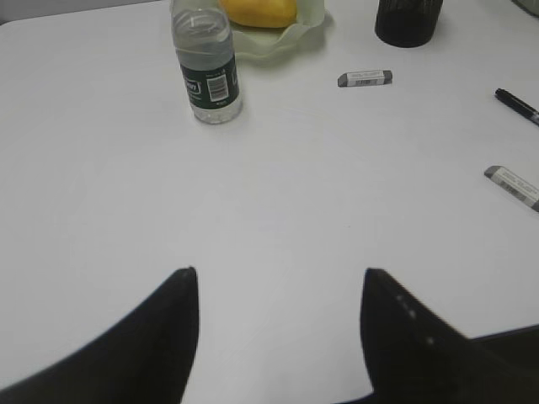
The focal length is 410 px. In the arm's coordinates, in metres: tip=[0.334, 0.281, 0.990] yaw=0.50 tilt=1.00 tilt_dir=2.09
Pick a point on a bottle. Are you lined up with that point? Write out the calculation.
Bottle: at (200, 27)
Spot straight below the gripper: below the picture
Gap right in the picture ≈ -0.076 m
Gap up in the picture ≈ 0.318 m
Picture right, in the arm's axes = (cos(yaw), sin(yaw)) = (cos(0.50), sin(0.50)) = (0.878, 0.479)
Picture up, in the arm's axes = (-sin(yaw), cos(yaw)) = (-0.479, 0.878)
Move = gap right * picture right + gap up * picture up = -0.076 * (0.878, 0.479) + 0.318 * (-0.479, 0.878) = (-0.219, 0.243) m
Goal = tip + move = (0.334, 0.281) + (-0.219, 0.243) = (0.115, 0.524) m
Distance to move = sqrt((-0.219)^2 + 0.243^2) = 0.327 m
Lined up (within 0.02 m)? 0.327 >= 0.02, so no
